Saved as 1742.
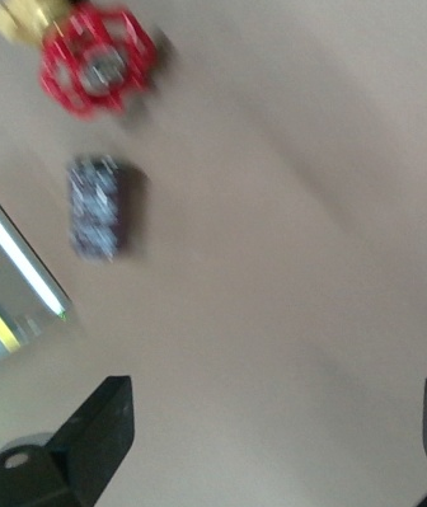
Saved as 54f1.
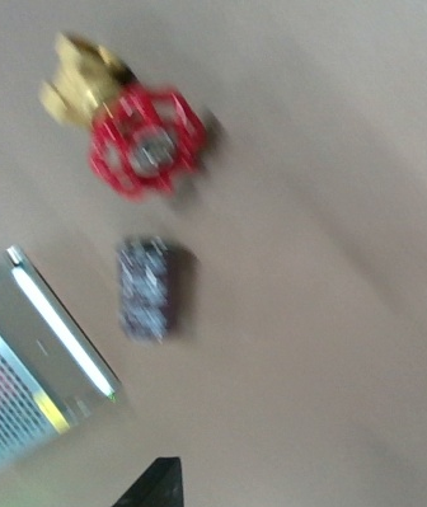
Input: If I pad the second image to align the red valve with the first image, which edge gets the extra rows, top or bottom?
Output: bottom
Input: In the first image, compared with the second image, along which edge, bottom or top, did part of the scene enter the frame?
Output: bottom
